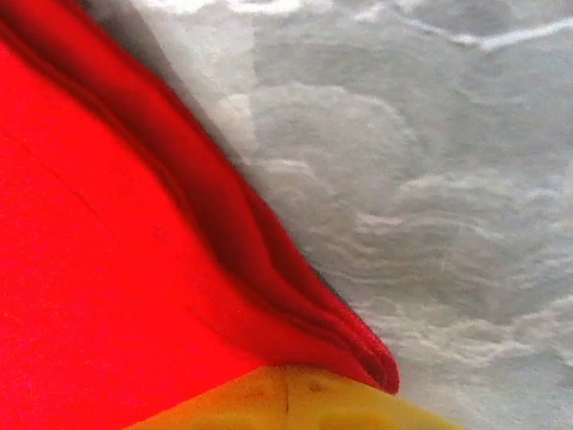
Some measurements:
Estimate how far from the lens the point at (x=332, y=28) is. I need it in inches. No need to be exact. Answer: 2 inches
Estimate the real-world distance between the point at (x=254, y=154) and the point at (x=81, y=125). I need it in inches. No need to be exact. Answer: 1 inch
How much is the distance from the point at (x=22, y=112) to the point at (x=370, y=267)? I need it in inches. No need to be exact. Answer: 2 inches
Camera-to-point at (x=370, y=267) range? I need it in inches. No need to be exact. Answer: 3 inches
